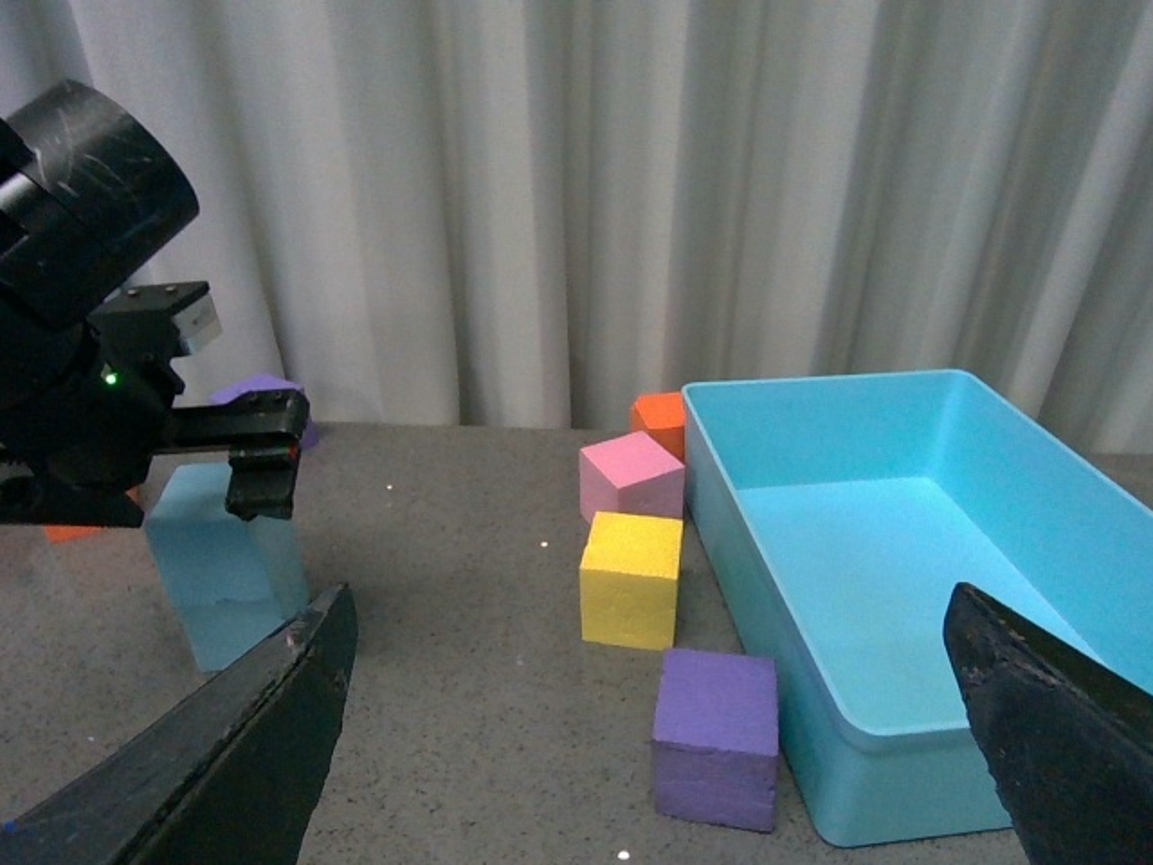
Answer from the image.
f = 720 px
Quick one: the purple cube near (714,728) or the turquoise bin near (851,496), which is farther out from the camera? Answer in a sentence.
Checking the turquoise bin near (851,496) against the purple cube near (714,728), the farther from the camera turns out to be the turquoise bin.

